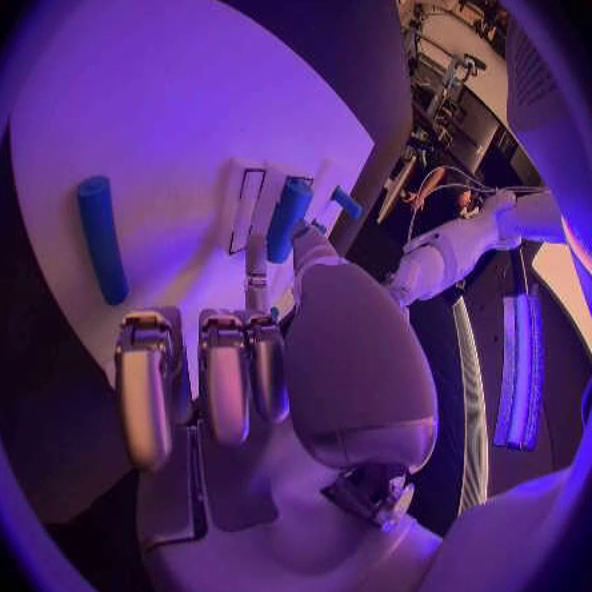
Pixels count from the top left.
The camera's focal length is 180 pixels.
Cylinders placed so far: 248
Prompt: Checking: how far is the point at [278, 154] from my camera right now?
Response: 4.8 in

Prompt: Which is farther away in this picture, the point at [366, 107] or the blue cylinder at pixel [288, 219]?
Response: the point at [366, 107]

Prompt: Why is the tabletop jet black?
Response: The tabletop isn't black; it is a pale surface tinted purple by the light.

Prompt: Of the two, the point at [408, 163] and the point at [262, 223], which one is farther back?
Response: the point at [408, 163]

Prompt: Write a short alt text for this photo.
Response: A robot hand reaches toward cylinders on a pale table under purple light.

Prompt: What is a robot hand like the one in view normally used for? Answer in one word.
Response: Grasping

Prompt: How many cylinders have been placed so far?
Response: So far, 248 cylinders have been placed.

